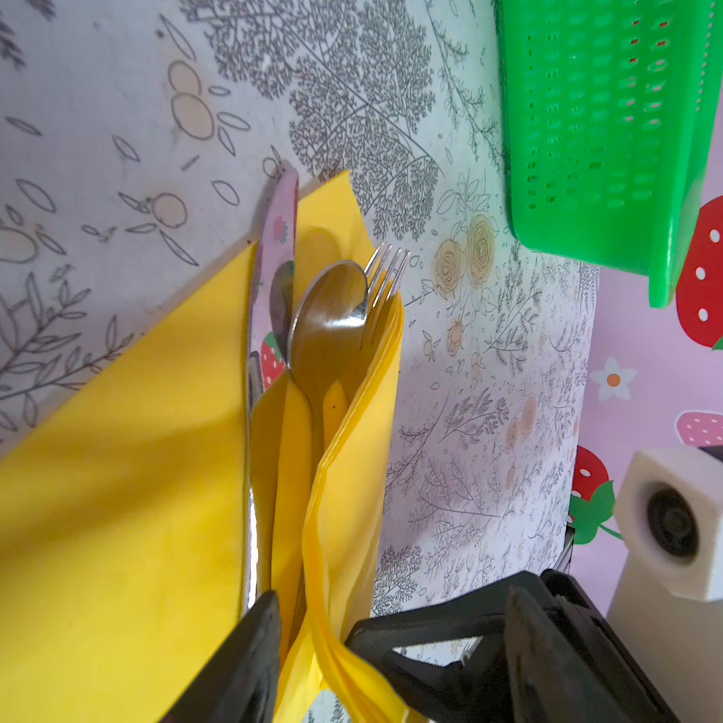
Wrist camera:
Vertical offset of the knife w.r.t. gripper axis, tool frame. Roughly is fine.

About 5 cm up.

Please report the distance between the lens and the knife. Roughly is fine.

Estimated at 13 cm.

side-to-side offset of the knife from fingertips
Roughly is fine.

4 cm to the left, roughly.

